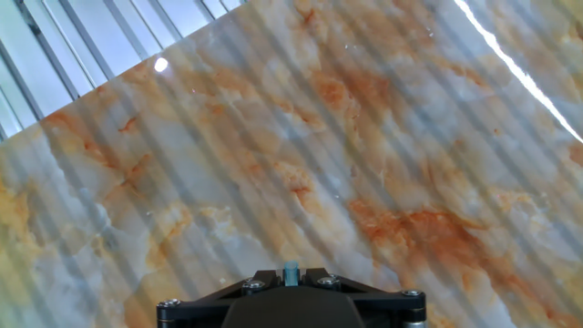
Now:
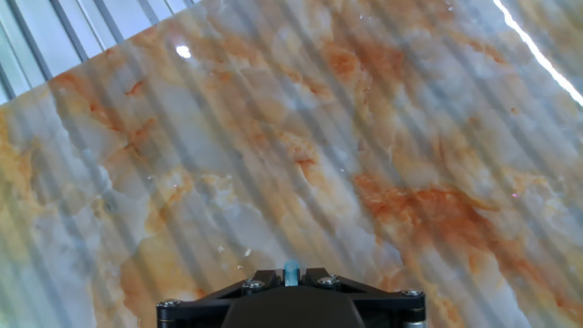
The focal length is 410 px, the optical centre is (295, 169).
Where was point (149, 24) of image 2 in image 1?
[139, 59]
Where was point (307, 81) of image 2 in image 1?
[298, 111]
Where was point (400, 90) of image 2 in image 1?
[387, 116]
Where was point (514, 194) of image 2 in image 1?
[501, 212]
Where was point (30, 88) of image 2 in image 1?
[22, 129]
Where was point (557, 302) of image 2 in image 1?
[547, 314]
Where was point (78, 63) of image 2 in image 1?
[70, 102]
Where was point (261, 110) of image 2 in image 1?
[255, 141]
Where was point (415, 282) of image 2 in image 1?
hidden
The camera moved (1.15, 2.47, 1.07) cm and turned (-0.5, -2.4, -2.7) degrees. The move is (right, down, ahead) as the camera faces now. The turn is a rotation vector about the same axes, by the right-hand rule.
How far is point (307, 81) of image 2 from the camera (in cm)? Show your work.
Match in image 1: (298, 111)
Lens distortion: small
Corrected for the turn = (298, 111) rotated by (0.5, 2.4, 2.7) degrees = (318, 108)
Shift in y = 108 − 81 = 27 px
Pixels from centre = 108 − 169 = -61 px
Depth = (focal length × move down − pixels from centre × move ahead) / shift = (410 × 2.47 − (-61) × 1.07) / 27 = (1012.7 − (-65.27)) / 27 = 1077.97 / 27 = 39.9 cm
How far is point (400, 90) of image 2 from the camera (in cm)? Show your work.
Match in image 1: (387, 116)
Lens distortion: small
Corrected for the turn = (387, 116) rotated by (0.5, 2.4, 2.7) degrees = (408, 117)
Shift in y = 117 − 90 = 27 px
Pixels from centre = 117 − 169 = -52 px
Depth = (focal length × move down − pixels from centre × move ahead) / shift = (410 × 2.47 − (-52) × 1.07) / 27 = (1012.7 − (-55.64)) / 27 = 1068.34 / 27 = 39.6 cm
